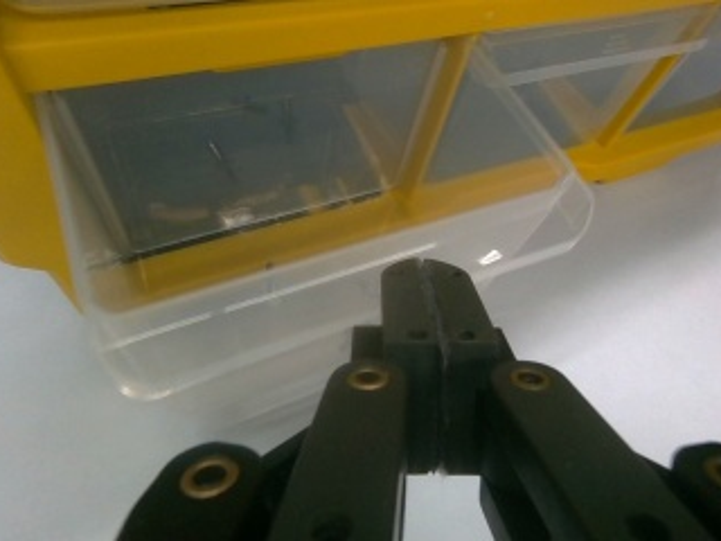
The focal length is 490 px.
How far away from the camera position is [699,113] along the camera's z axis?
0.927 ft

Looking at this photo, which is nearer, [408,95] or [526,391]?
[526,391]

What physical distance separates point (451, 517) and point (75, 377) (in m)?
0.146

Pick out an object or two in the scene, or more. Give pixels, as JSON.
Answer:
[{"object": "clear drawer", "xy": [348, 282]}]

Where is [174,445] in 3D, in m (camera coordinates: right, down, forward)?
(-0.065, 0.061, 0.173)

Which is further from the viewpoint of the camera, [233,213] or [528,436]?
[233,213]

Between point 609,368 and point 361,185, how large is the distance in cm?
13.8

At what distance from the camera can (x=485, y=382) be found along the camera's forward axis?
0.077 m

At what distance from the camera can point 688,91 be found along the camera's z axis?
25.1cm

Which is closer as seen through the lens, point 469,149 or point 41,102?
point 41,102

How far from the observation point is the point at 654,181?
0.283 m

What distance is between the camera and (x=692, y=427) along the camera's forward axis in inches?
8.24

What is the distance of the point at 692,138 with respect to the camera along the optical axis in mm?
272

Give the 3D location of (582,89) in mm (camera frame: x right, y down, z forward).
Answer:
(95, -78, 206)

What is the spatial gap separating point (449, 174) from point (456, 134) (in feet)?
0.086

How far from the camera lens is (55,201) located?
120mm

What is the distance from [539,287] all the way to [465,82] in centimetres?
11.3

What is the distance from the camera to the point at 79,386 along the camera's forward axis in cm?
17.8
